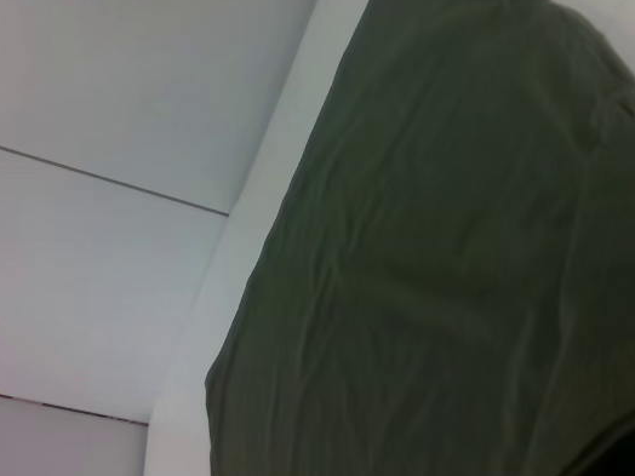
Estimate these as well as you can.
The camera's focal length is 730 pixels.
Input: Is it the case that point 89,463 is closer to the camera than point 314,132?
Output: no
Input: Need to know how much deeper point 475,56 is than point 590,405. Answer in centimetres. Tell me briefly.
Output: Point 475,56 is farther by 17.0 cm.
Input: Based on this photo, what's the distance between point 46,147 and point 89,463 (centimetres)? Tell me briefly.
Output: I get 47.0 cm.
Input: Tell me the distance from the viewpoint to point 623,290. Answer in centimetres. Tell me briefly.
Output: Approximately 24.4 cm.
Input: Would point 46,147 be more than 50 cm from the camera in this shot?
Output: yes
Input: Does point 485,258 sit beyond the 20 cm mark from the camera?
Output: yes
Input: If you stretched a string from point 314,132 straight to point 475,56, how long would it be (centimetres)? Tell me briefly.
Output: Approximately 29.7 cm.
